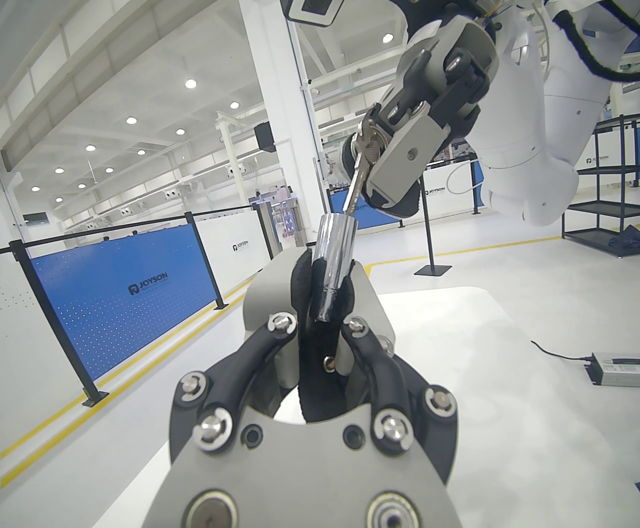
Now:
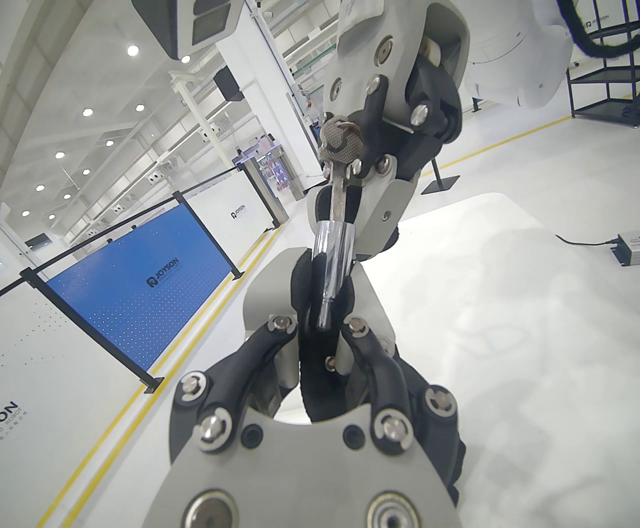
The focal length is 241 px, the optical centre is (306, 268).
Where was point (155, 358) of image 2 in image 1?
[106, 369]
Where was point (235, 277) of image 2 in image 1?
[217, 307]
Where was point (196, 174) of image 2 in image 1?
[211, 202]
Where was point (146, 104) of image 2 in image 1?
[187, 130]
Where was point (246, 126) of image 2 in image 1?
[270, 174]
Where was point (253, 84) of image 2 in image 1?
[286, 142]
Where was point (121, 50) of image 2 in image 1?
[180, 80]
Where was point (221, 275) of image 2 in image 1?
[204, 302]
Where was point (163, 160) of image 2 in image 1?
[185, 181]
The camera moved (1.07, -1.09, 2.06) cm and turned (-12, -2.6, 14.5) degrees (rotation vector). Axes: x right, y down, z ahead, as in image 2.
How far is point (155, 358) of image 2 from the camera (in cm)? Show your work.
Same point in image 1: (106, 369)
Lens distortion: too large to triangulate
Depth by eye ≈ 192.4 cm
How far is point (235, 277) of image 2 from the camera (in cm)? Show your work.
Same point in image 1: (217, 307)
Lens distortion: small
Without the rotation = (217, 307) rotated by (12, 2.6, -14.5) degrees = (237, 275)
Disparity in x = 237 - 235 = 2 px, too small to triangulate
Depth by eye ≈ 300.2 cm
